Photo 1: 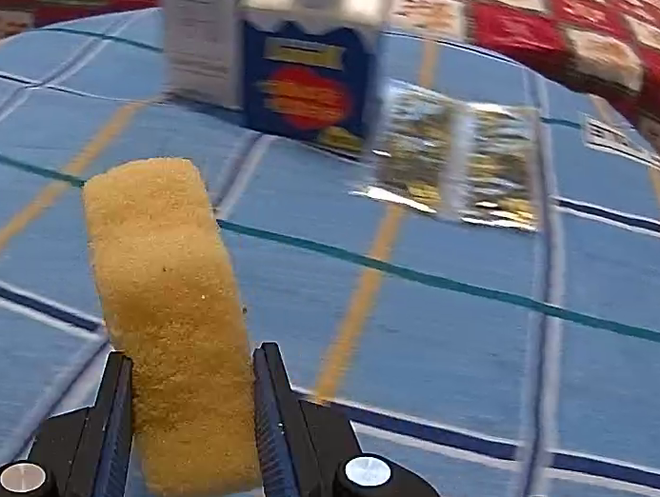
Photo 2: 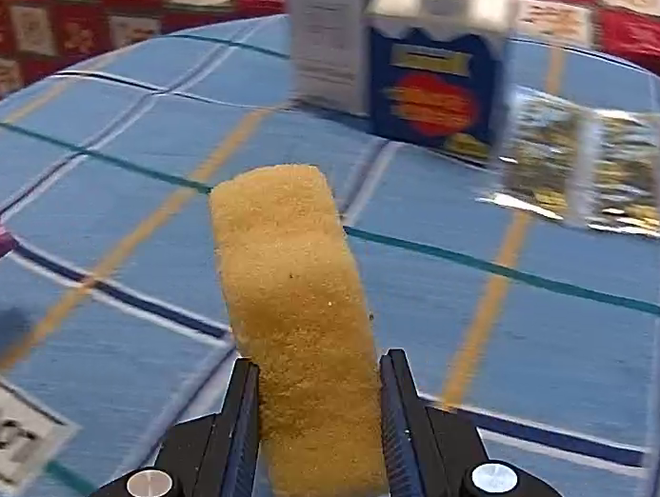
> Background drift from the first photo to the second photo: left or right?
right
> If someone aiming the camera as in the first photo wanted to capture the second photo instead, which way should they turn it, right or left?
left
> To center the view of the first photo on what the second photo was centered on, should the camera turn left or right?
left
